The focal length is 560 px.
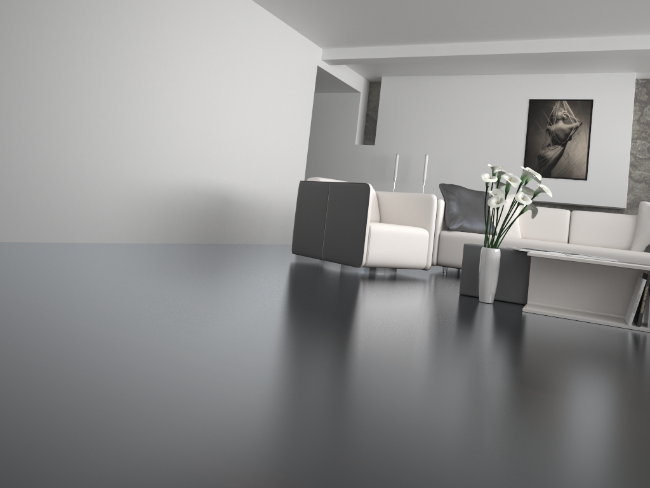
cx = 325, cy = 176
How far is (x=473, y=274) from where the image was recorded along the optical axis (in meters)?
3.42

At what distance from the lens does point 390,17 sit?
579 cm

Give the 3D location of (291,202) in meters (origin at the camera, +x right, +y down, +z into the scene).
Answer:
(-0.40, 0.31, 6.72)

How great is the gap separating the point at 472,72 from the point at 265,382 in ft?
22.2

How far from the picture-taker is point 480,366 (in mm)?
1657

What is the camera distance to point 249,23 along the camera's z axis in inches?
225

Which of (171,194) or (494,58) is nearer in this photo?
(171,194)

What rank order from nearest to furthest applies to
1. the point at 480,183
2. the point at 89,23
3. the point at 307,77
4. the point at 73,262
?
1. the point at 73,262
2. the point at 89,23
3. the point at 307,77
4. the point at 480,183

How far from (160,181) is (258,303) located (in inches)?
107

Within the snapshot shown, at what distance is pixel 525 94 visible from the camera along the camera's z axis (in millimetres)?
7239

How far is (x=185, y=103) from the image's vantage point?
4959mm

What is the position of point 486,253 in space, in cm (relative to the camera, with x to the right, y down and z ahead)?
(92, 44, 319)

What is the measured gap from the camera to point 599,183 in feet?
22.1

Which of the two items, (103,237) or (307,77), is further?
(307,77)

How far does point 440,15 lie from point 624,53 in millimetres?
1920

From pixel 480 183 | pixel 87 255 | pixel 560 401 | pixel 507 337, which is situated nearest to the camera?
pixel 560 401

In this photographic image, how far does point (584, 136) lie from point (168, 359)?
21.7 feet

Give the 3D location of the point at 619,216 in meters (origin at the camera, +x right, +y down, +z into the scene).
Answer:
(2.67, 0.36, 5.06)

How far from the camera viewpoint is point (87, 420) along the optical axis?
0.95 metres

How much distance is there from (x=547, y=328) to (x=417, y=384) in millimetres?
1354

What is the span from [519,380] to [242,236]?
14.9 feet

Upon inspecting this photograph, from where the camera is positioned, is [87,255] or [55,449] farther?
[87,255]

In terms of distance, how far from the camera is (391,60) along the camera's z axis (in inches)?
269
